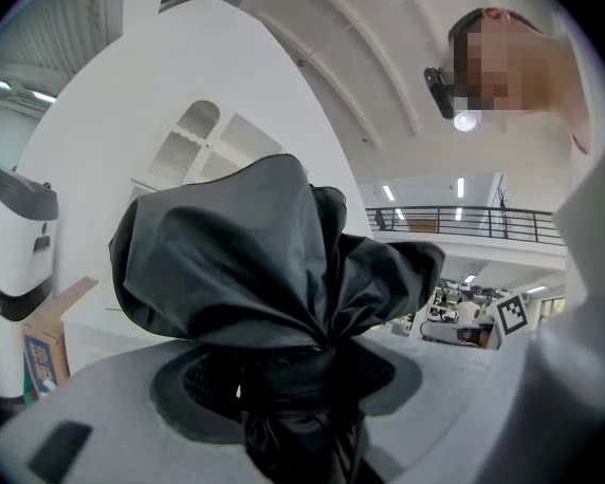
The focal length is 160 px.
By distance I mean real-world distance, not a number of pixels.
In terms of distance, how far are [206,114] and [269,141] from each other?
451 millimetres

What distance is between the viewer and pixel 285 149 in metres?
1.075

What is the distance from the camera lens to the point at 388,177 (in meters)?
5.298

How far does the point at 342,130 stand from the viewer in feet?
15.957

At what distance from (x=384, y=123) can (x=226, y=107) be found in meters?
6.178

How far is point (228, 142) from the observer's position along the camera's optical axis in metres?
1.000

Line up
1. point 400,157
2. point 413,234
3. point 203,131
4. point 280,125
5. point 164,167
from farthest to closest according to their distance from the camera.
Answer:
point 400,157 → point 413,234 → point 280,125 → point 203,131 → point 164,167

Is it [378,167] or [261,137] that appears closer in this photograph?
[261,137]

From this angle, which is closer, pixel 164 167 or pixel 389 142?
pixel 164 167

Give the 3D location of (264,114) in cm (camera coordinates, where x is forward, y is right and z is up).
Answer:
(115.6, -30.4, 111.1)

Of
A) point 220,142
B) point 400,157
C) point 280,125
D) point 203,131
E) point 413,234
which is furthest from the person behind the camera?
point 400,157

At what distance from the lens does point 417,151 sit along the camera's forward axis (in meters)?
4.568

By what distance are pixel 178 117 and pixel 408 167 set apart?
6383mm

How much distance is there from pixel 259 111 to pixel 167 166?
0.962 metres

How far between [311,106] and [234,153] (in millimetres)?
1235

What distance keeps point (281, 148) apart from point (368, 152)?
5.783 m

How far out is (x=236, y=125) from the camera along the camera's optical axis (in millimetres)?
887

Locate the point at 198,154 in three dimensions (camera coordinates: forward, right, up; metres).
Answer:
(0.674, -0.529, 0.462)

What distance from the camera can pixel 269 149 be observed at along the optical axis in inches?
43.02

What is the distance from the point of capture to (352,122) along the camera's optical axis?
4.748 m

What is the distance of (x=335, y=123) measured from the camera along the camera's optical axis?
4678 mm

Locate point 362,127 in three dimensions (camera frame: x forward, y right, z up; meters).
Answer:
(4.906, 2.175, 4.091)
